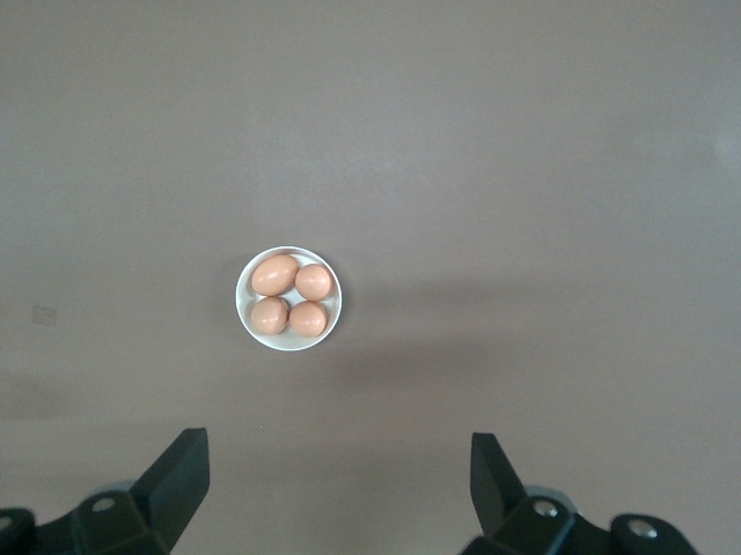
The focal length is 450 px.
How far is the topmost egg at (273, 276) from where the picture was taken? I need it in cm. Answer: ~51.0 centimeters
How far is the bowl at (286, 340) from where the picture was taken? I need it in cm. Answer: ~52.1 centimeters
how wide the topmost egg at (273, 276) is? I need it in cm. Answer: ~4.8 centimeters
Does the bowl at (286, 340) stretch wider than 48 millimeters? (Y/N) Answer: Y
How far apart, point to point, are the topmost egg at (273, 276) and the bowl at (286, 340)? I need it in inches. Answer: ~3.0 inches
